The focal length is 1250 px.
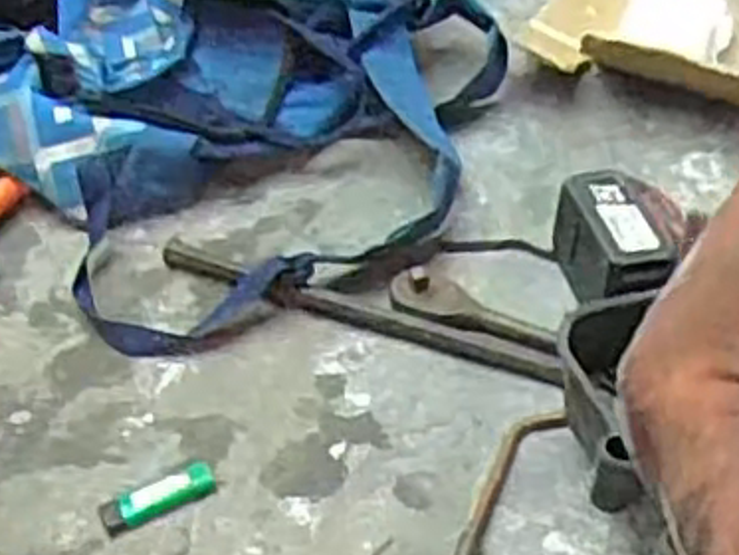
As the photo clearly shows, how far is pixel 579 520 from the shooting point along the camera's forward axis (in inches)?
32.76

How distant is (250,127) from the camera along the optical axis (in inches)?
41.54

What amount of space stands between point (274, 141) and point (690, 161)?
1.169 feet

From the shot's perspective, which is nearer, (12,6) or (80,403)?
(80,403)

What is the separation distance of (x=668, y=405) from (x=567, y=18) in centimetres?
95.5

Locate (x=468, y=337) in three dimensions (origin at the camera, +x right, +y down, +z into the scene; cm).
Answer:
(7.3, 4.5, 93.0)

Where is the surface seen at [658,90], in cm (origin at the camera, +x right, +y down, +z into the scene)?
(25.8, -16.7, 113.0)

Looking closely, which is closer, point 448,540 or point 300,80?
point 448,540

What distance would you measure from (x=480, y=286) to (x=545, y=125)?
20.4cm

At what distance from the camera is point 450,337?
3.049 feet

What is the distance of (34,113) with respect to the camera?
1.019 metres

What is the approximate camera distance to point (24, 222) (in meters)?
1.011

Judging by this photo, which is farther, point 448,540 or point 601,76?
point 601,76

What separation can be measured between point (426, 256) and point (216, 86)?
0.758ft

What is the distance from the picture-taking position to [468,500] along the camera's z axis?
84.6cm

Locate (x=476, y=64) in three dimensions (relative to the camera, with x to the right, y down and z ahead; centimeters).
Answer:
(9.6, -19.2, 112.9)

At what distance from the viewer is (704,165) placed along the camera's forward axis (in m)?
1.081

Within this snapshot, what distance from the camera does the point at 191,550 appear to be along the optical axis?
2.659 feet

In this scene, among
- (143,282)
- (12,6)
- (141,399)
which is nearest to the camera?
(141,399)

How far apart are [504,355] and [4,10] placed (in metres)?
0.544

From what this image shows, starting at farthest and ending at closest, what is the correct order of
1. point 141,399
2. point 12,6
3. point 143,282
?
point 12,6 > point 143,282 > point 141,399

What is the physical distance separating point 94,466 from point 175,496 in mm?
68

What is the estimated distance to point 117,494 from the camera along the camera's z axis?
0.844 meters
